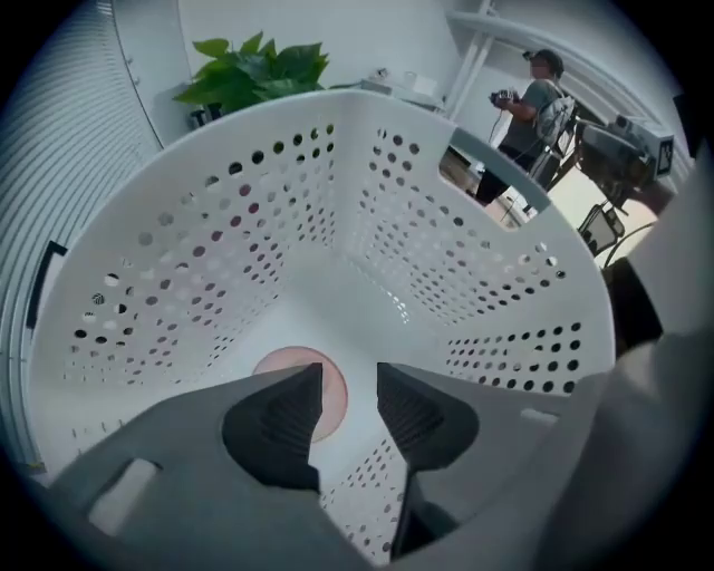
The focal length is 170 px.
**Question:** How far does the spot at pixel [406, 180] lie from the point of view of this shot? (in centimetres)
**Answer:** 13.0

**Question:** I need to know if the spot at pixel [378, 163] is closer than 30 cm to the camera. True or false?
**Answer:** True

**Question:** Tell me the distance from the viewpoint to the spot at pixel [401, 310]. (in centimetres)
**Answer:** 25.8

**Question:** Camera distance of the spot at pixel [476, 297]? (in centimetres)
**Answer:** 15.4

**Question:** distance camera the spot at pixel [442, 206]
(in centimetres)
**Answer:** 12.5

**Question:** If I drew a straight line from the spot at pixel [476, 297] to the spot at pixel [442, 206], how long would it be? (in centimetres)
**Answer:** 10.1

